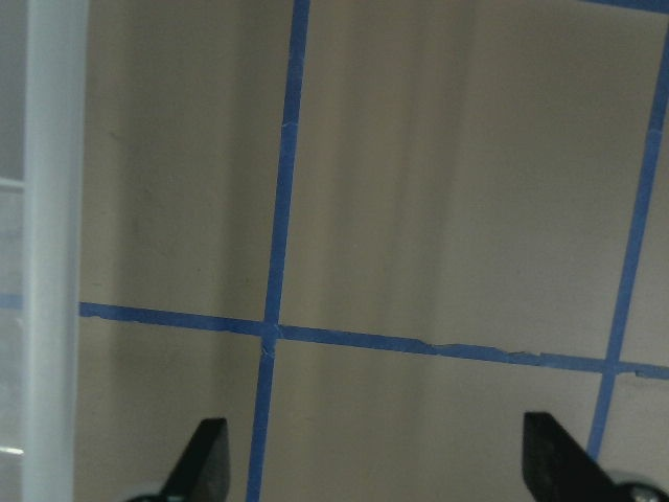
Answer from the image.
the point at <490, 31> observed depth = 302 mm.
viewer distance to the point at <111, 247> = 317 mm.
the point at <115, 46> distance to camera = 298 mm.
depth reading for the point at <527, 384> = 338 mm.
the point at <447, 240> observed depth = 321 mm.
the point at <459, 477> depth estimate = 348 mm.
the point at <323, 274> camera range = 323 mm.
